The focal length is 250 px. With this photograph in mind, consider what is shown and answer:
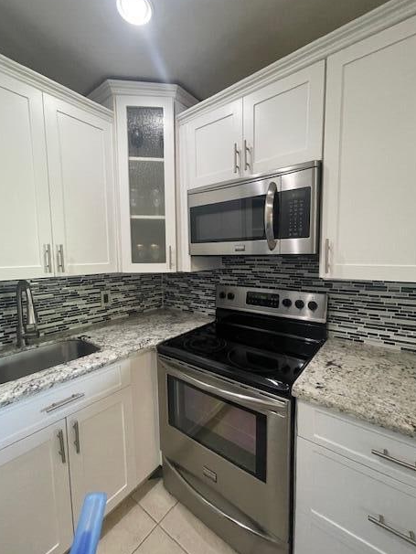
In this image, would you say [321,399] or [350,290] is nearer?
[321,399]

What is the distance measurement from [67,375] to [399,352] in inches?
61.5

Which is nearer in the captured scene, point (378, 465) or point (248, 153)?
point (378, 465)

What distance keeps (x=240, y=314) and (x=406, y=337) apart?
0.92 metres

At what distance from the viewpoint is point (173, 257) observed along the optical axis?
164cm

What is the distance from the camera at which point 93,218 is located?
1517mm

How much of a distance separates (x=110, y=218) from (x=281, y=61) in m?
1.23

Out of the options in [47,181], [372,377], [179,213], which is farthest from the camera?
[179,213]

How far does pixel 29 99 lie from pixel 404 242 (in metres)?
1.80

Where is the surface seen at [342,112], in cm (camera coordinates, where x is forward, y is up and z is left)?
(106, 69, -57)

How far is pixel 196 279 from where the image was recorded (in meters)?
2.05

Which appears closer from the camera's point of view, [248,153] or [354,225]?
[354,225]

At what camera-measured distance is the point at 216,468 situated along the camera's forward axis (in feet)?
3.91

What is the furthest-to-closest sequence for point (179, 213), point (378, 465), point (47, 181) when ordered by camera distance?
1. point (179, 213)
2. point (47, 181)
3. point (378, 465)

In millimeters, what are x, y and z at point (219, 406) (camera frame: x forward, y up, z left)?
(1177, -617, -56)

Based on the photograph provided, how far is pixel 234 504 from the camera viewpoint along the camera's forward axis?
1.15 meters

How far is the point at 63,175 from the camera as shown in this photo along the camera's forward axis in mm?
1367

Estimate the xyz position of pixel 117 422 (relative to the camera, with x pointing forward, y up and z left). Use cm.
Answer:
(130, -77, 48)

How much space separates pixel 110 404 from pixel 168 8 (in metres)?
1.85

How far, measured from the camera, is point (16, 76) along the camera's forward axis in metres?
1.16

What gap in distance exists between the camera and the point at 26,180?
1227mm

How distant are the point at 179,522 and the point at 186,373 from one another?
83 centimetres

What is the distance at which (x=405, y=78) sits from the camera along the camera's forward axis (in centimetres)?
93
